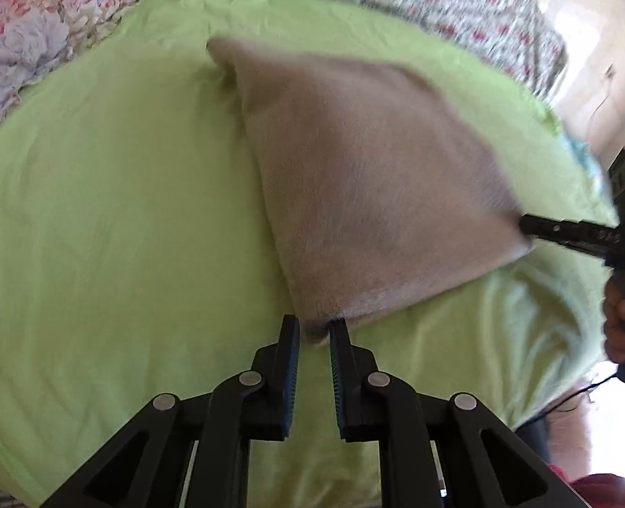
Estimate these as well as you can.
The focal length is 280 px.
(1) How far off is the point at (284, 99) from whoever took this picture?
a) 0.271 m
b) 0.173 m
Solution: b) 0.173 m
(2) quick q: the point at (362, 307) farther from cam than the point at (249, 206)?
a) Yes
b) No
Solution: b) No
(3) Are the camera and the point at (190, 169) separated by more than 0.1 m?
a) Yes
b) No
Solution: a) Yes
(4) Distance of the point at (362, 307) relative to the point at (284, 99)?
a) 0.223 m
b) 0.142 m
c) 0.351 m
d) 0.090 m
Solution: b) 0.142 m
